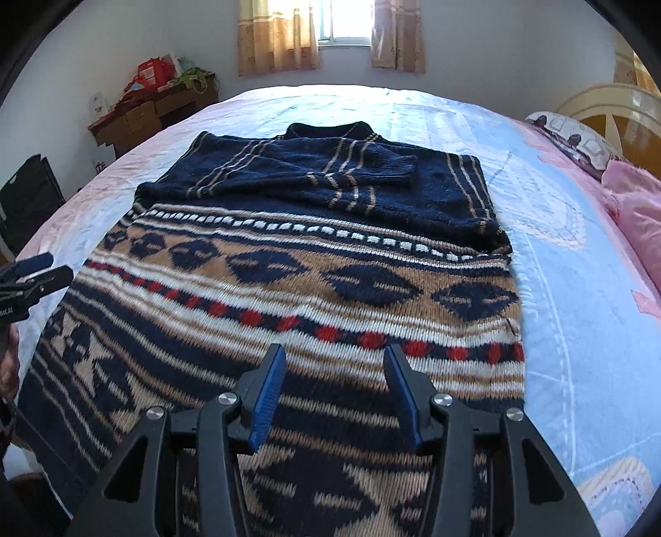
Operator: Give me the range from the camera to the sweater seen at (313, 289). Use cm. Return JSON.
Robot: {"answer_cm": 17}
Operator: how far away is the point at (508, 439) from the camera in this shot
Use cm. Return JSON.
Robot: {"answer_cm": 5}
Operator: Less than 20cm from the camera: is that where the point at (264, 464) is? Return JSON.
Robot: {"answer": true}
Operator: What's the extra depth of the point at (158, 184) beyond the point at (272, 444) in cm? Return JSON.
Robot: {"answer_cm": 18}
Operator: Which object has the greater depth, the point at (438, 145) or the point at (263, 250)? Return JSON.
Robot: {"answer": "point at (438, 145)"}
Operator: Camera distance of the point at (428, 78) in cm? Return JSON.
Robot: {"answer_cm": 138}
